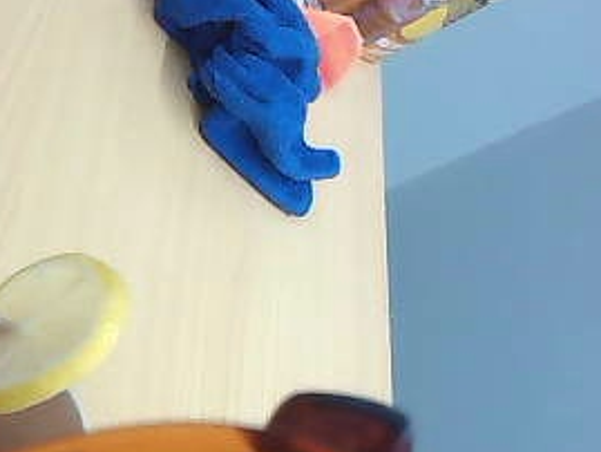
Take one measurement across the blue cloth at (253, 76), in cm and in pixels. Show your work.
True span ≈ 8.0 cm
Opposite edges: (196, 100), (318, 50)
Span in the image = √((318 − 196)² + (100 − 50)²) = 132 px
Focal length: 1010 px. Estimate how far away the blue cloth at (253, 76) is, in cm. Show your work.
Distance from the camera = focal length × true span / span in the image = 1010 × 8.0 / 132 = 61.2 cm
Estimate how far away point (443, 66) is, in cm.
229.6
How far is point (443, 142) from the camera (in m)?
2.488
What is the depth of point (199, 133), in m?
0.609
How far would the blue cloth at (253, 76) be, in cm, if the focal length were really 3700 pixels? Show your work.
Distance from the camera = focal length × true span / span in the image = 3700 × 8.0 / 132 = 224.2 cm
